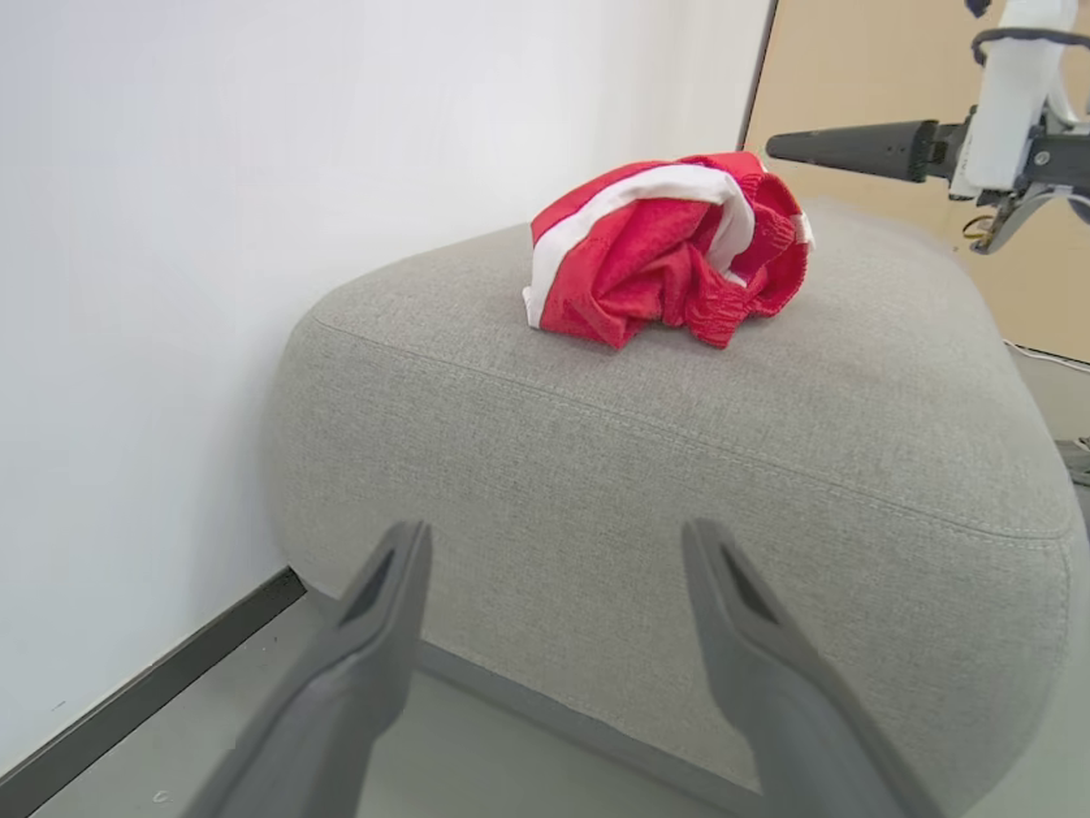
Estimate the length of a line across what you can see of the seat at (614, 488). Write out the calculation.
True size ~ 53.1 cm
Opposite edges: (259, 460), (1084, 527)
Apparent size = sqrt((1084 - 259)**2 + (527 - 460)**2) = 828 px
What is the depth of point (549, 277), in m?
0.382
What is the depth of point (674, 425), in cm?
35.9
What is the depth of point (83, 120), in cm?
33.9
